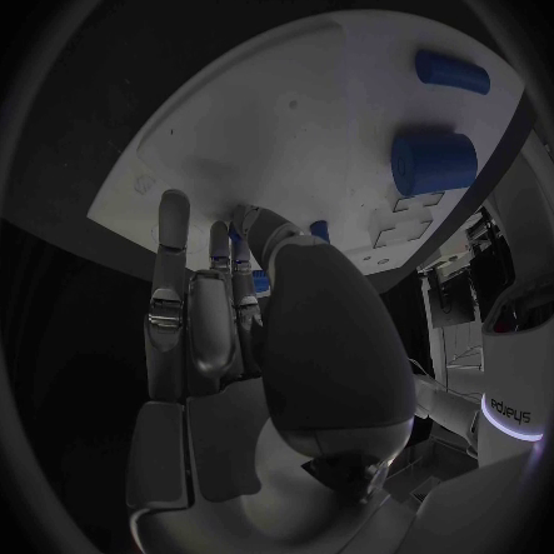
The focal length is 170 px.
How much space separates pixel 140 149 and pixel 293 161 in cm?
8.6

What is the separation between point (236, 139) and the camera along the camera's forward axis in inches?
2.84

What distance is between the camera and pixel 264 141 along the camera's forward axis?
7.6cm

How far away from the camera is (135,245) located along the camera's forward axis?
0.157 m

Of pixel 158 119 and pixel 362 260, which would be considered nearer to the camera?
pixel 158 119

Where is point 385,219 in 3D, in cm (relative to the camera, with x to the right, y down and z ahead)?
(10.8, -4.6, 14.4)

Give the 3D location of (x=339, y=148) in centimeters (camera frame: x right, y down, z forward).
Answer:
(3.6, -5.9, 8.1)

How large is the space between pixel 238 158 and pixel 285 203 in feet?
0.153

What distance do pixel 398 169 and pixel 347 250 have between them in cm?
14.9

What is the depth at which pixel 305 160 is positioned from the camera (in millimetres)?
88

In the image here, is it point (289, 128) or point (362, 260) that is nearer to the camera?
point (289, 128)

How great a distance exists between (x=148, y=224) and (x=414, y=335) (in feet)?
5.522

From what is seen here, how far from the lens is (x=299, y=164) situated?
0.295ft

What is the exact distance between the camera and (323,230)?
0.465 ft

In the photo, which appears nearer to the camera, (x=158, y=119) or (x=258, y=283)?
(x=158, y=119)

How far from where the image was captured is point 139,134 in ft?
0.215

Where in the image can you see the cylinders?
(435, 163)

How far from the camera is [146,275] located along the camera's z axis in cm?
24.2
